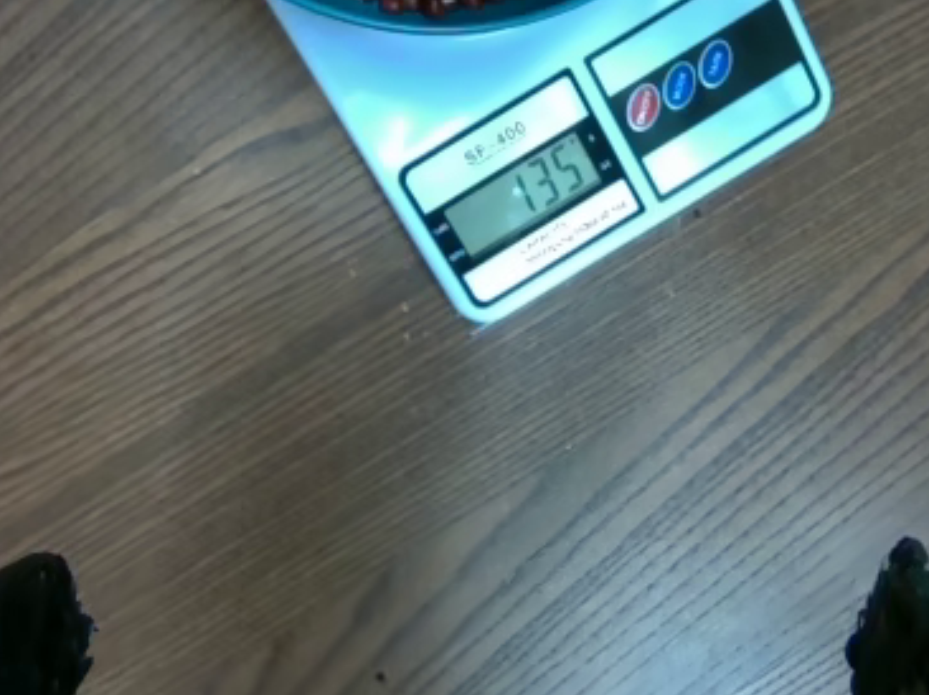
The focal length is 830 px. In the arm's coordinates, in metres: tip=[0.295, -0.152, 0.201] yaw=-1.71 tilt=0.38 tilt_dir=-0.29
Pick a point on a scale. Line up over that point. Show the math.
Scale: at (359, 79)
Where the gripper would land: (449, 357)
Gap right in the image ≈ -0.031 m
Gap up in the image ≈ 0.096 m
Image right, in the arm's axes = (cos(yaw), sin(yaw)) = (cos(-1.71), sin(-1.71)) = (-0.139, -0.990)
Image up, in the arm's axes = (-sin(yaw), cos(yaw)) = (0.990, -0.139)
Move = gap right × image right + gap up × image up = -0.031 × (-0.139, -0.990) + 0.096 × (0.990, -0.139) = (0.099, 0.017) m
Target = tip + move = (0.295, -0.152) + (0.099, 0.017) = (0.394, -0.135) m
Distance to move = √(0.099² + 0.017²) = 0.100 m
Lined up to begin with (within 0.02 m)? 0.100 ≥ 0.02, so no
